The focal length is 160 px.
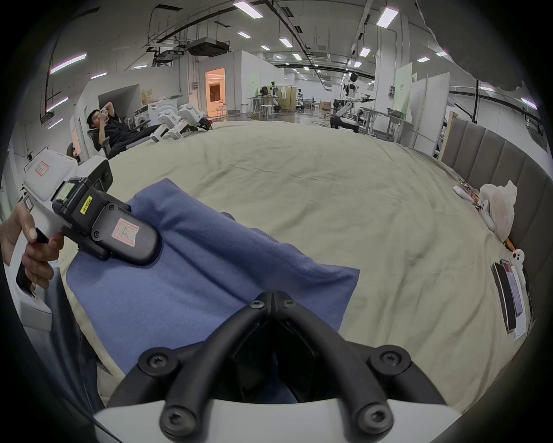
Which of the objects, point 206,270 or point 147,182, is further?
point 147,182

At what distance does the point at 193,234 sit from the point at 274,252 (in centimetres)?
8.3

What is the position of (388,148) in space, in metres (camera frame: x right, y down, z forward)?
(0.517, -0.341, 0.595)

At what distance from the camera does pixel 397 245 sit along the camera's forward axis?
17.3 centimetres

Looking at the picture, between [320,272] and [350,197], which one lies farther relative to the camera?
[350,197]

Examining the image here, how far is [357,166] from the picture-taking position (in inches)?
14.10

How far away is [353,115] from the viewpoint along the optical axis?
126.27 inches

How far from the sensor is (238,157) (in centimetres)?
36.2

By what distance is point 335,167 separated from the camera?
342 mm

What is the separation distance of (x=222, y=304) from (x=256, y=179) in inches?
8.34

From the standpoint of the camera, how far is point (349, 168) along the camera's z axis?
1.122 feet

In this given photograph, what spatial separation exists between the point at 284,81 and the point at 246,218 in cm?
733.7

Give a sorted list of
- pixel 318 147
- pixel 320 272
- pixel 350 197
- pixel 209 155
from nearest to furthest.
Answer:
pixel 320 272
pixel 350 197
pixel 209 155
pixel 318 147

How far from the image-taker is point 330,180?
0.950 ft

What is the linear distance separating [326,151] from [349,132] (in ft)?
1.734

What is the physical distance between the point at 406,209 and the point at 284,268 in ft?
0.837

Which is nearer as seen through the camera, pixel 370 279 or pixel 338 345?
pixel 338 345

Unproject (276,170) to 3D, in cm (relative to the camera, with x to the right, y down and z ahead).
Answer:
(-0.2, -10.1, 31.0)

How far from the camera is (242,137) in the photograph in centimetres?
53.4

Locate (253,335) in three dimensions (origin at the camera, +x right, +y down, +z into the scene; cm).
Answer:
(-1.1, 5.4, 6.6)

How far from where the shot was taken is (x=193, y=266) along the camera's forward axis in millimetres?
145

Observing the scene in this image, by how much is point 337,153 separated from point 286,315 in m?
0.459

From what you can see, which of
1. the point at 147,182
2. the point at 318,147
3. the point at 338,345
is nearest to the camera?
the point at 338,345
